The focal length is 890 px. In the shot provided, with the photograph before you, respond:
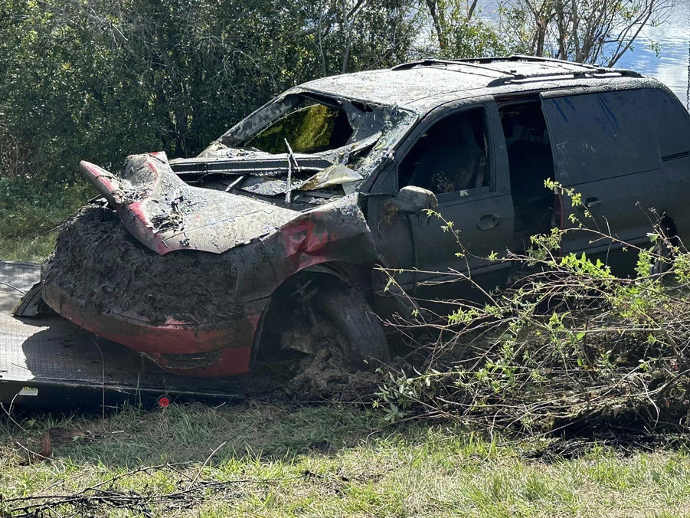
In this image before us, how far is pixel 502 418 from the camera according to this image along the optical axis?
15.9 ft

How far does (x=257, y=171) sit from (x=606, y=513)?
3095 mm

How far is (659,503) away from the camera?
3.90m

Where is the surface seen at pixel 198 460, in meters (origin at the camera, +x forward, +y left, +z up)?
(4.51, 0.74, -1.01)

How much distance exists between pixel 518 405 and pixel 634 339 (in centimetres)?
95

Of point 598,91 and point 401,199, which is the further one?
point 598,91

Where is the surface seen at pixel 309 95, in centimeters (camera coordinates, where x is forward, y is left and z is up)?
(666, 27, 122)

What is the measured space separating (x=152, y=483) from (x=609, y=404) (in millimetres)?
2439

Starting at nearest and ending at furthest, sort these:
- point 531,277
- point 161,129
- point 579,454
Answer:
point 579,454 → point 531,277 → point 161,129

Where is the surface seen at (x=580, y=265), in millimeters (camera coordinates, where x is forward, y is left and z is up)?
(5797, -1544, -43)

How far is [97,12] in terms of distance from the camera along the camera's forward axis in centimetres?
961

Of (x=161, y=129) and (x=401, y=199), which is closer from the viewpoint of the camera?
(x=401, y=199)

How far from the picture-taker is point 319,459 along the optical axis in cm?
453

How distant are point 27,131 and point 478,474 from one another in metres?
7.40

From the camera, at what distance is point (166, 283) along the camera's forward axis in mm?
4852

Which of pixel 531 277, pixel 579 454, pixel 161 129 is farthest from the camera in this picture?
pixel 161 129

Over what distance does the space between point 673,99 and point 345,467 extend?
13.7ft

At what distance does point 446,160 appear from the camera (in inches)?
238

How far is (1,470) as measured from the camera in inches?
173

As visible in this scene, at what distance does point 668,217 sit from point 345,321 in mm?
2996

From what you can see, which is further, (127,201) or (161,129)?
(161,129)

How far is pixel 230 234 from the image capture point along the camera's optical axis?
16.1ft

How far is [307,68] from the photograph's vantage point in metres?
10.2
